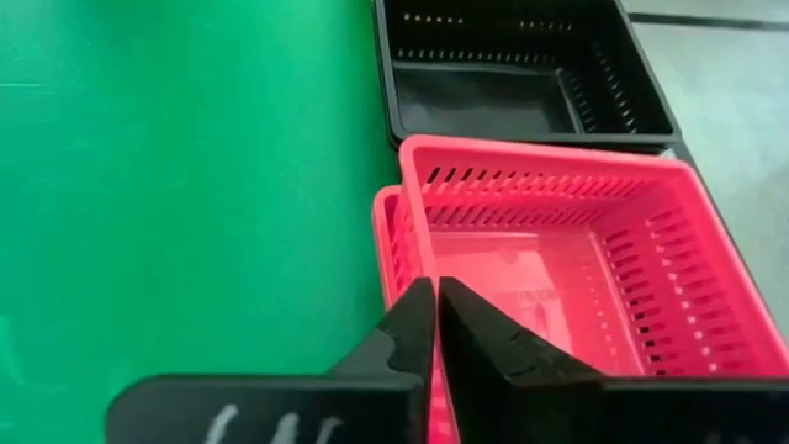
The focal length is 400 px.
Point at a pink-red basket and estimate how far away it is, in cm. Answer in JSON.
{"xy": [576, 232], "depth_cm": 21.8}
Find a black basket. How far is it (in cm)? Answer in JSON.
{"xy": [524, 72], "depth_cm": 28.4}
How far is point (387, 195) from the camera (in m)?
0.160
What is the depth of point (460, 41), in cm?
26.4
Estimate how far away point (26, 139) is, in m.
0.213
